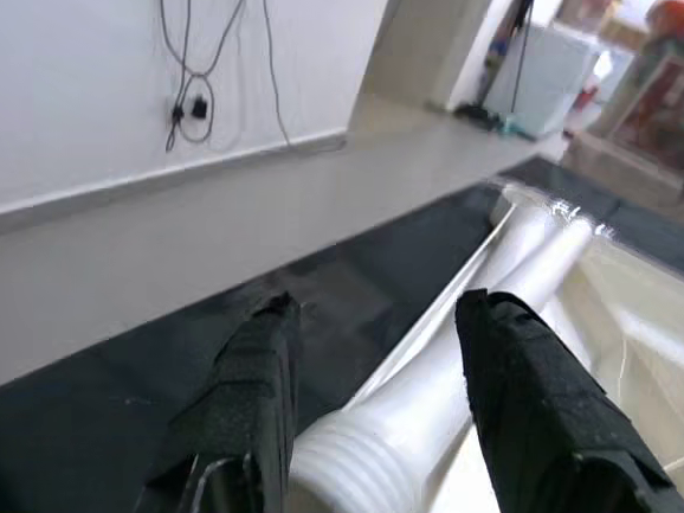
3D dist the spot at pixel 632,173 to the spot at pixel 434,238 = 0.802 meters
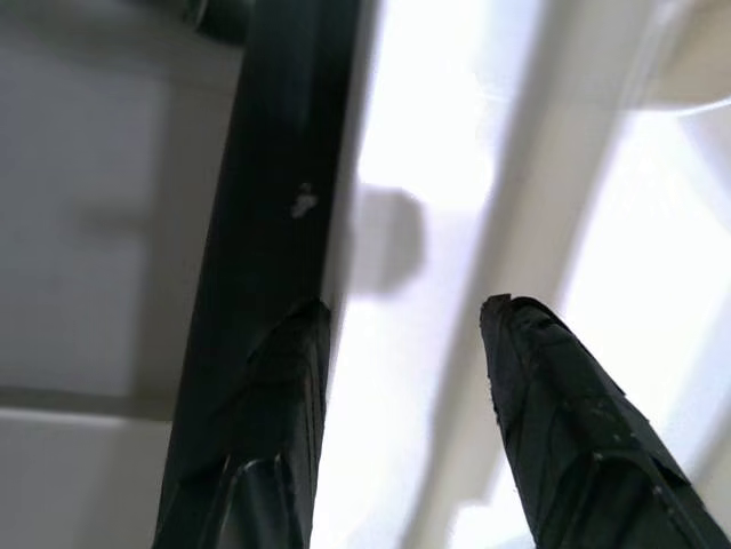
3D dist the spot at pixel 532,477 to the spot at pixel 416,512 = 0.130 meters
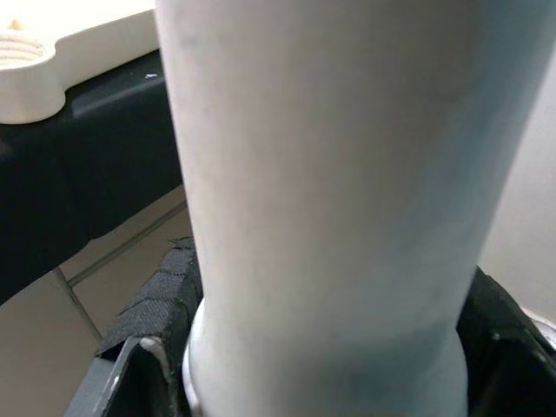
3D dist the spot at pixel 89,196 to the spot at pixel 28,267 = 0.055 meters
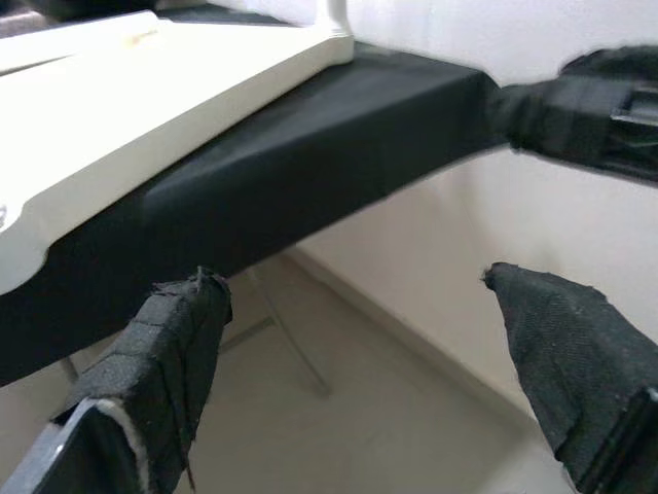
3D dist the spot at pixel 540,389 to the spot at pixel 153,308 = 0.078 meters
